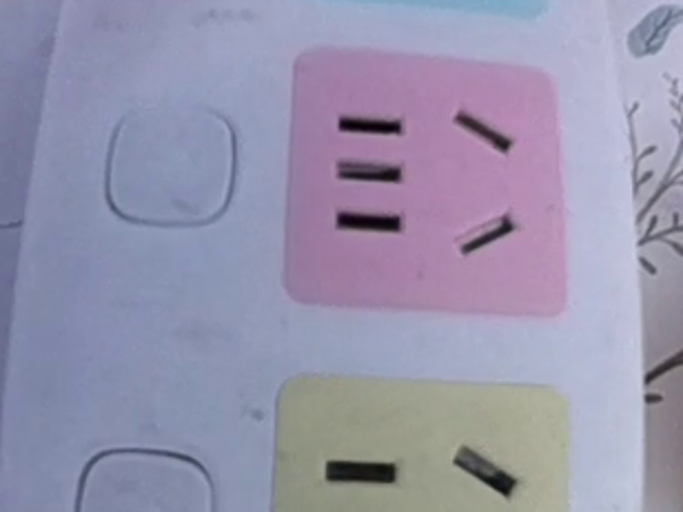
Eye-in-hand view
Operator: What's the camera depth reading for the strip near (311, 386)? A rough figure will do. Write numbers in words.
Robot: three inches
Operator: The spot at pixel (413, 222) — depth? A rough figure will do. Write numbers in words.
Robot: three inches
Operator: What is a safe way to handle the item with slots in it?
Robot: Hold it by its plastic casing and keep fingers and metal objects out of the slots.
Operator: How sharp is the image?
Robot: Somewhat soft and blurry
Operator: the spot at pixel (131, 156) further than 7 inches from cam
Yes or no?
Robot: no
Operator: Camera distance of the spot at pixel (209, 154)? A rough figure will do. Write numbers in words.
Robot: three inches
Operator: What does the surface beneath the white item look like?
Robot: Pale with a printed plant pattern
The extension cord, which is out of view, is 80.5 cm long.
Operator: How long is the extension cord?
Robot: The extension cord is 80.5 cm long.
